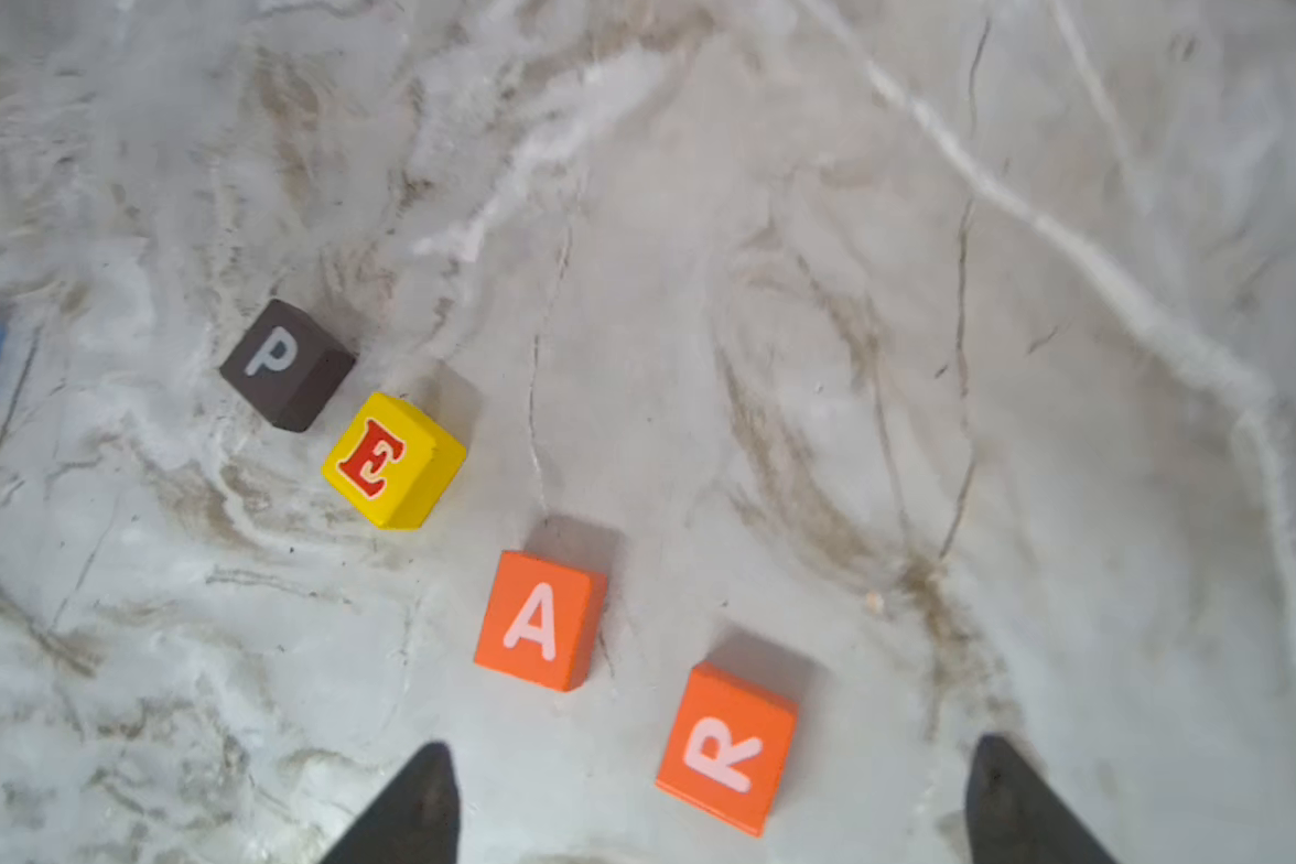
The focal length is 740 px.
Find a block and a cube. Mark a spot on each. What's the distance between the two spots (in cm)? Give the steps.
Block: pixel (285, 367), depth ≈ 23.8 cm
Cube: pixel (396, 459), depth ≈ 21.9 cm
Gap across the image ≈ 5.0 cm
Depth gap = 23.8 - 21.9 = 1.9 cm
Distance = √(gap across the image² + depth gap²) = √(5.0² + 1.9²) = 5.3 cm
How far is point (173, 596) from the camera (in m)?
0.243
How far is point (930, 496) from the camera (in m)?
0.208
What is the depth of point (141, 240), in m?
0.279
